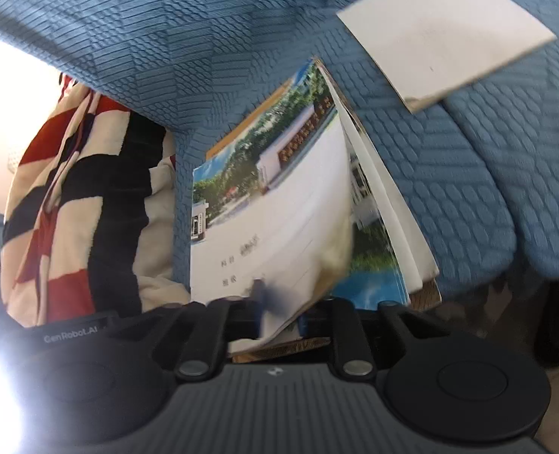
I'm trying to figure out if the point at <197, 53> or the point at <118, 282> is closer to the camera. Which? The point at <118, 282>
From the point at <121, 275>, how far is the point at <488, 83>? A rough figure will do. 0.41m
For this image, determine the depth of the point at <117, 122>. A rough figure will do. 0.39m
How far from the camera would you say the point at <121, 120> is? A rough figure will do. 0.39m
